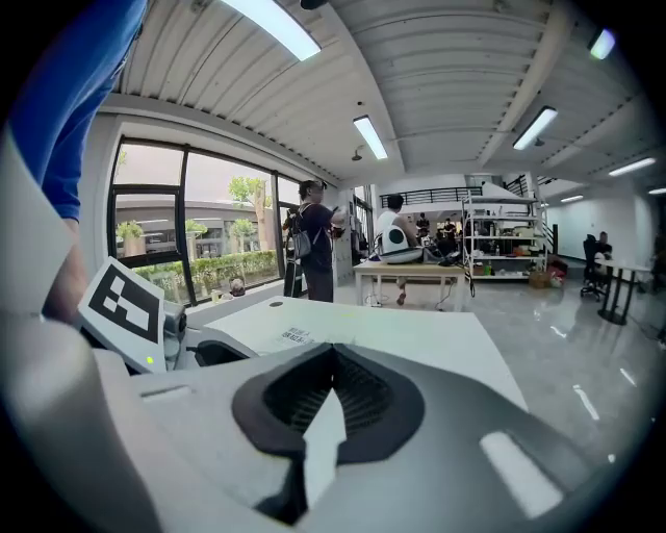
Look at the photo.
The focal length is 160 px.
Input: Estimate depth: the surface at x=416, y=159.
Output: 2.827 meters.
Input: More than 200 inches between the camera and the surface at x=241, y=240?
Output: No.
